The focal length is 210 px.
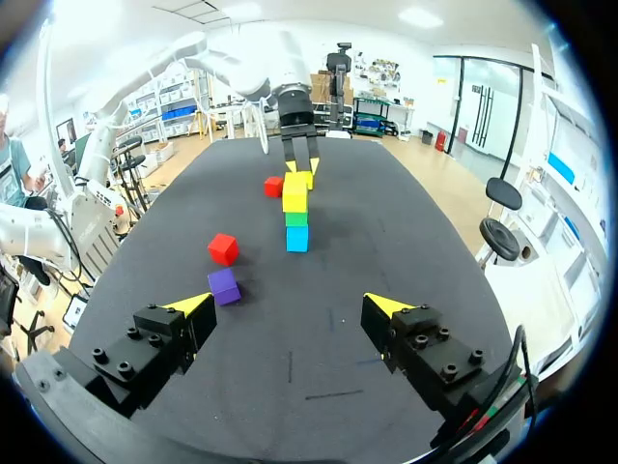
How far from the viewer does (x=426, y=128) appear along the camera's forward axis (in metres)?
3.839

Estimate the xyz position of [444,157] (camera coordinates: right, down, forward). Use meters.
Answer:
(2.955, -1.349, 3.110)

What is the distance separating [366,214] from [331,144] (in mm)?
406

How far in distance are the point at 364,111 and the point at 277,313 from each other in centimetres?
428.7

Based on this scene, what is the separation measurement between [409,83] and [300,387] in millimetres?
5247

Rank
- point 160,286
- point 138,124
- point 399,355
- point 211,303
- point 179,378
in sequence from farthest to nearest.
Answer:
point 138,124
point 160,286
point 179,378
point 211,303
point 399,355

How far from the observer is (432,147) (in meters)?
3.527

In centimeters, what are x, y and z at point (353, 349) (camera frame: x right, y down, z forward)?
(6.2, 13.3, 18.3)

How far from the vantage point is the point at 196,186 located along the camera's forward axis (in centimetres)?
45.3

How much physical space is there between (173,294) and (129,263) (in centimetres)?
12.8

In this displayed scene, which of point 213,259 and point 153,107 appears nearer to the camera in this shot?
point 213,259

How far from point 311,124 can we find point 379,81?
14.676 ft

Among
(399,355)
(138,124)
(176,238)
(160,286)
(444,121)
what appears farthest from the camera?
(444,121)

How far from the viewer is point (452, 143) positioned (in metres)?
3.189

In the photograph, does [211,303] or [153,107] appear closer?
[211,303]

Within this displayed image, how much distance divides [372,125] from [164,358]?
4.336 metres

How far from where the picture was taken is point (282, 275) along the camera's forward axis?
264 millimetres

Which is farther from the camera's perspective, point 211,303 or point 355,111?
point 355,111

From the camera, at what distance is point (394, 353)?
0.210ft

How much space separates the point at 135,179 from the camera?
132.2cm

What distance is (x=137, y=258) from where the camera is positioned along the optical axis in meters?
0.271

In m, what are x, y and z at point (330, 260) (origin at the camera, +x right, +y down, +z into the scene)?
(0.049, 0.050, 0.283)

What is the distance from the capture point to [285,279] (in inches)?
10.16
